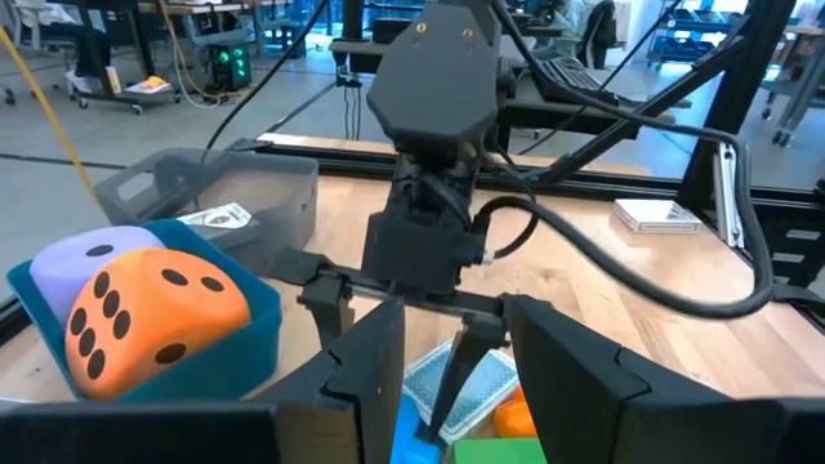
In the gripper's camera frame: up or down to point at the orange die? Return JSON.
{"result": "down"}
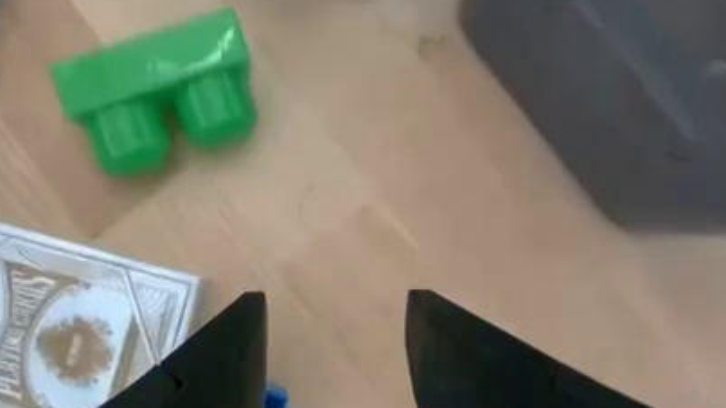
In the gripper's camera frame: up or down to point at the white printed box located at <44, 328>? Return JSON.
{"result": "down"}
